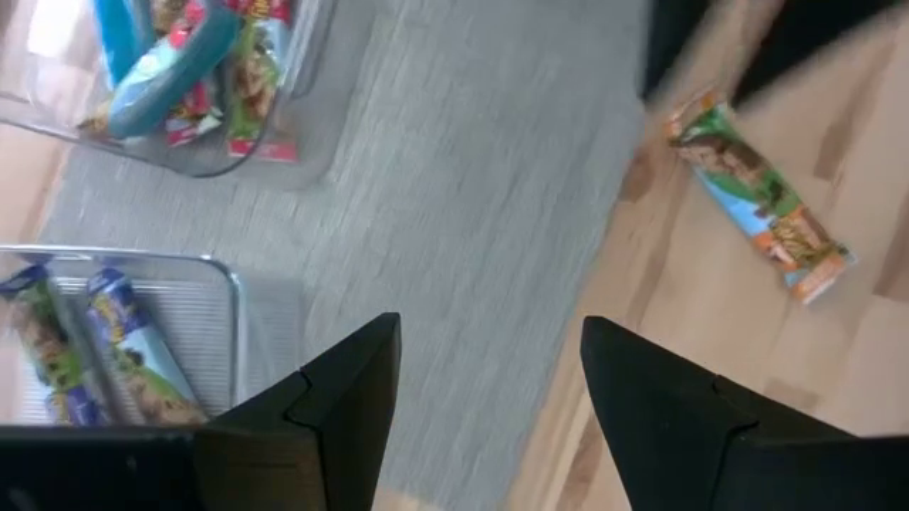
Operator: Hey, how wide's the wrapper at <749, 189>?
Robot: Approximately 1.4in.
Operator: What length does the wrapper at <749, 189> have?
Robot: Approximately 5.5in.
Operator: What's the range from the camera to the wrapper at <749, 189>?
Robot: Approximately 10.7in.
